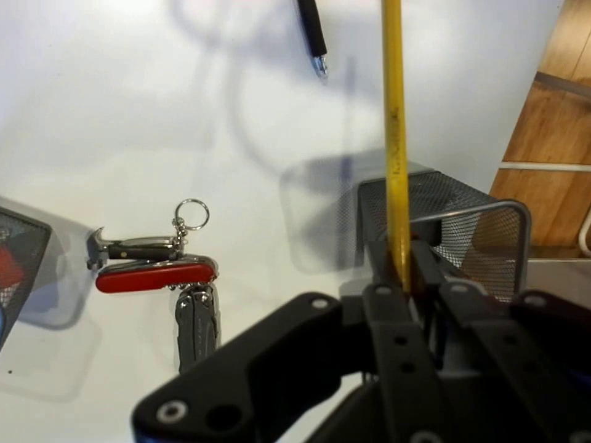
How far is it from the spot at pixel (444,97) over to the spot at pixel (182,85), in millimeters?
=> ~195mm
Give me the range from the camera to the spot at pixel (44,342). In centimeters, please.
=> ~39.9cm
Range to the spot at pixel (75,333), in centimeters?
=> ~39.8cm
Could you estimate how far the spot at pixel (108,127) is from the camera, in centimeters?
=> ~33.0cm
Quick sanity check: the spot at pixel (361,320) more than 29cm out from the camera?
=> no
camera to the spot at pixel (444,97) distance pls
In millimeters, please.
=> ~342mm
